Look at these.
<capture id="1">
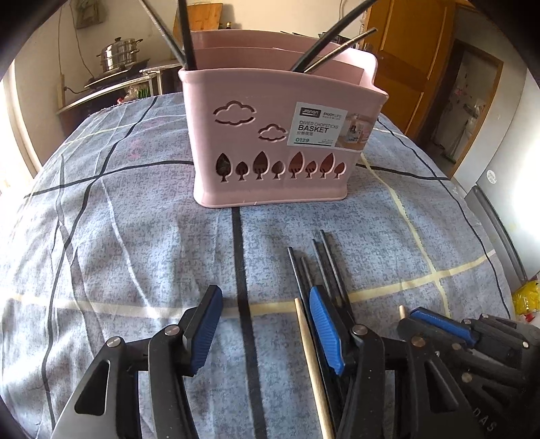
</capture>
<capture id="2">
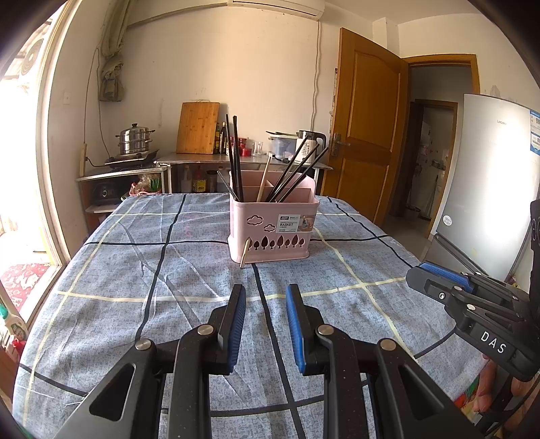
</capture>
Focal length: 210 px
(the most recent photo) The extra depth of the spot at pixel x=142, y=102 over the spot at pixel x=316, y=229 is twenty-nine inches.
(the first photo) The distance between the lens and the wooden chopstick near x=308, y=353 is four inches.
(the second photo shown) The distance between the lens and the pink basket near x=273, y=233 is fourteen inches.
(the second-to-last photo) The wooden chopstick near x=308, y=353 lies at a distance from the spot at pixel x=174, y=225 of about five inches.
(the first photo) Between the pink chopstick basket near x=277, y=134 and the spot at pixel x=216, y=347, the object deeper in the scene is the pink chopstick basket near x=277, y=134.
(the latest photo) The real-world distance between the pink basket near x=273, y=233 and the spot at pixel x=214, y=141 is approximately fifty-seven inches.
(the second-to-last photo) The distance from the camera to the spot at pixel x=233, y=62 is four inches.
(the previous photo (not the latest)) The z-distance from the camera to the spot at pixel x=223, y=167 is six inches.
